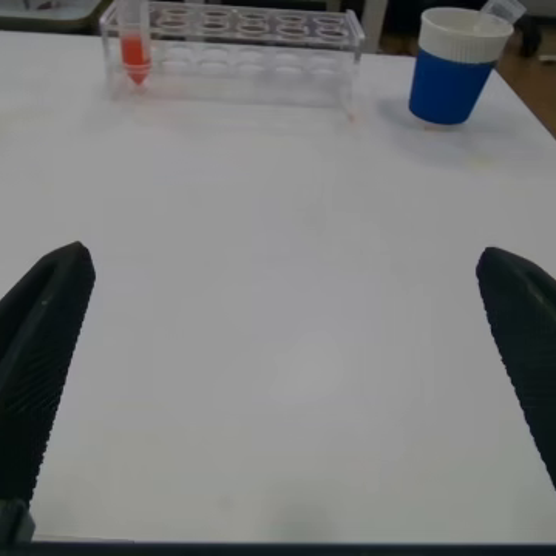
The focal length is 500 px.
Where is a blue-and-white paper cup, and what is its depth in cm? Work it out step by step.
Location: (462, 33)
Edge pixels: (415, 60), (490, 72)
Apparent span = sqrt((490 - 415)**2 + (72 - 60)**2) = 76 px
True span ~ 6.6 cm
Distance = focal length * true span / apparent span = 500 * 6.6 / 76 = 43.4 cm
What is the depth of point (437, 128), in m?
0.487
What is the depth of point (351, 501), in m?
0.229
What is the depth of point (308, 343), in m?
0.291
